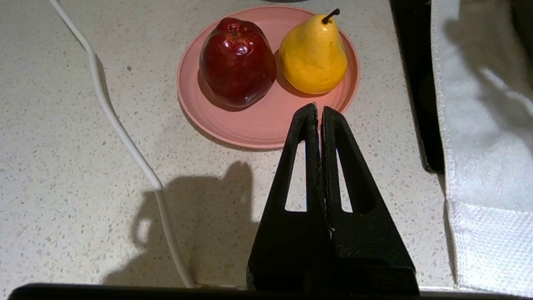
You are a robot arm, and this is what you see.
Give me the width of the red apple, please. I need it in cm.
approximately 7.1 cm
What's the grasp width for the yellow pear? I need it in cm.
approximately 6.8 cm
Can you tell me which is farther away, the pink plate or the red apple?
the pink plate
